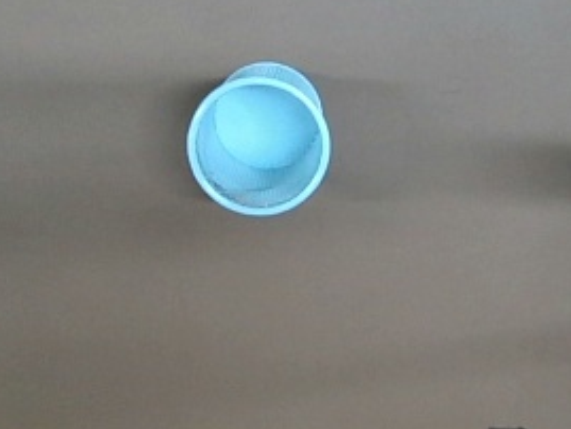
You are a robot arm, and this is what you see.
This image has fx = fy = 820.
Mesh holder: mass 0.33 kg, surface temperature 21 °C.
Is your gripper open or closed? Can't tell; gripper not clearly visible
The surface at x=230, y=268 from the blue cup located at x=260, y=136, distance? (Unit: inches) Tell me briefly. Somewhere around 4.3 in.
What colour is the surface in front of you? Greyish brown
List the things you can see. A light blue mesh cup, a plain surface, a small dark thing at the bottom edge
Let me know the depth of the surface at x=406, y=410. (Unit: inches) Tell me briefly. Around 26.4 in.
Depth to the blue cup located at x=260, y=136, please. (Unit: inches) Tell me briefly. The camera is 23.4 in from the blue cup located at x=260, y=136.
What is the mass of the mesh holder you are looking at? The mesh holder has a mass of 0.33 kg.
